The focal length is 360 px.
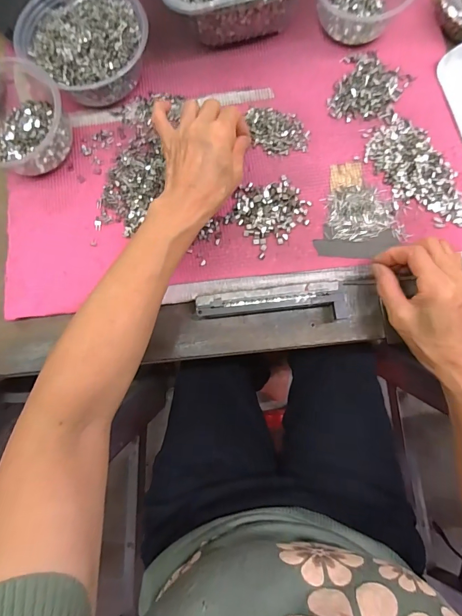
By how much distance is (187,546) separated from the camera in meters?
0.434

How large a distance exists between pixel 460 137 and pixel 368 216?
0.472 feet

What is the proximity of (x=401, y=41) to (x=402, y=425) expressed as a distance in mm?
784

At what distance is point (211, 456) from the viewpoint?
545 mm

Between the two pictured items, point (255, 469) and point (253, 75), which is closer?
point (253, 75)

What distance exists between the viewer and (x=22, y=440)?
261 mm

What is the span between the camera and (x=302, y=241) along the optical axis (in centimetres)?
38.2

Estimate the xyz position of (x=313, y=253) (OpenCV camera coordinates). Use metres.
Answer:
(0.090, -0.060, 0.381)

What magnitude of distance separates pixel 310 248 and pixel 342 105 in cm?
17.0

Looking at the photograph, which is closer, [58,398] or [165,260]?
[58,398]

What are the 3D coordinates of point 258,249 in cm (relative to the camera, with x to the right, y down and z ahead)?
(3.0, -6.4, 38.2)

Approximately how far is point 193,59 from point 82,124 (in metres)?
0.154

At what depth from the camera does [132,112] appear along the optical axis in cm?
40.8

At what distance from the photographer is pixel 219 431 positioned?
0.564 m

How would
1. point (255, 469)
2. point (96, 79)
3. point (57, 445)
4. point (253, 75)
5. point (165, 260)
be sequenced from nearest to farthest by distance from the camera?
point (57, 445)
point (165, 260)
point (96, 79)
point (253, 75)
point (255, 469)

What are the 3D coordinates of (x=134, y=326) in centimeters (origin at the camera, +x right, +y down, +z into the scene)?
(-8.2, 1.5, 30.6)

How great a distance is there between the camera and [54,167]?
1.293 feet

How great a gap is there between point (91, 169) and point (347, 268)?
308mm

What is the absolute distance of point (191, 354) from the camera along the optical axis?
38.8cm

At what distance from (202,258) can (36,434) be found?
8.59 inches

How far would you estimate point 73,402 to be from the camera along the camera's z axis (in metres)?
0.277

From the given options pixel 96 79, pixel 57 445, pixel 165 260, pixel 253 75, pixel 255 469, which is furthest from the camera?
pixel 255 469

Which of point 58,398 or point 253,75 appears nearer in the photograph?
point 58,398
